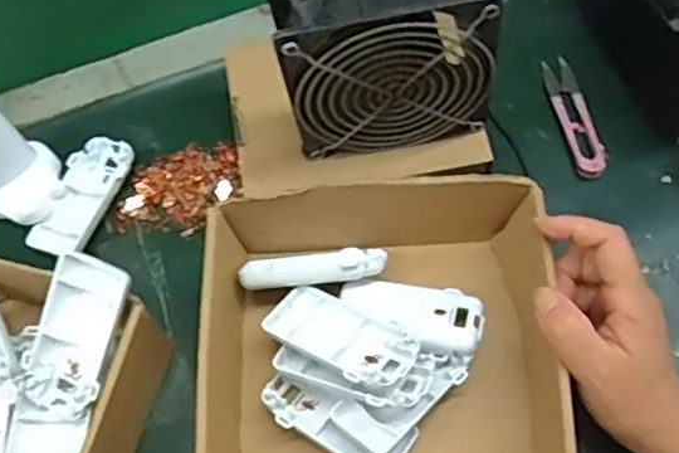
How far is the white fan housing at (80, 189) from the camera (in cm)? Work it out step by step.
Opposite edges: (114, 139), (48, 254)
True size ~ 9.6 cm
Size in pixels = sqrt((114 - 48)**2 + (254 - 139)**2) = 133 px
Focal length ~ 720 px
Depth = focal length * true size / size in pixels = 720 * 9.6 / 133 = 52.0 cm
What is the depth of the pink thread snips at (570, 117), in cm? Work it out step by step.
Opposite edges: (556, 60), (600, 176)
True size ~ 9.1 cm
Size in pixels = sqrt((600 - 556)**2 + (176 - 60)**2) = 124 px
Depth = focal length * true size / size in pixels = 720 * 9.1 / 124 = 52.8 cm
